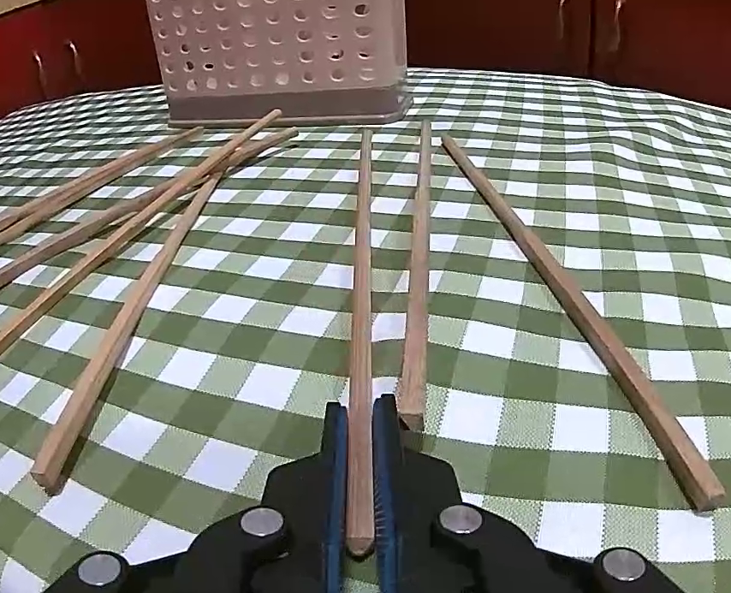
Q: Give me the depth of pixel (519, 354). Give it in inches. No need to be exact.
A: 6in
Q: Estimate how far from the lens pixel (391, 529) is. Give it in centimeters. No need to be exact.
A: 8cm
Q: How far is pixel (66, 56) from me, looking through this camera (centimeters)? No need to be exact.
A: 72cm
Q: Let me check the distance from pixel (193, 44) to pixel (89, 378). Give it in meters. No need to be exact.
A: 0.28m
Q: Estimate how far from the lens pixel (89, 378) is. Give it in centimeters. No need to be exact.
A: 14cm
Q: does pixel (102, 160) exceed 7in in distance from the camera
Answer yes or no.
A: yes
